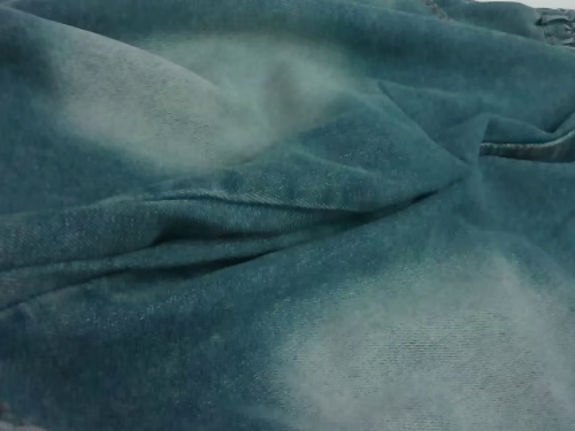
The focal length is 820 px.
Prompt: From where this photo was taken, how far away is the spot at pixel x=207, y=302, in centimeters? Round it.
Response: 25 centimeters.

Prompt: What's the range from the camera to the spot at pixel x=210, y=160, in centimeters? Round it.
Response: Somewhere near 32 centimeters.

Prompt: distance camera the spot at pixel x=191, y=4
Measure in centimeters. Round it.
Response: I'd estimate 37 centimeters.

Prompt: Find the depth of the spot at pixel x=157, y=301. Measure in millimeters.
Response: I'd say 239 millimeters.

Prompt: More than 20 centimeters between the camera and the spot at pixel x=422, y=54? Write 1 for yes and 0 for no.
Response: 1

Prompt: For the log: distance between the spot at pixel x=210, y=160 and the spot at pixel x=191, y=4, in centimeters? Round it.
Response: That's roughly 9 centimeters.

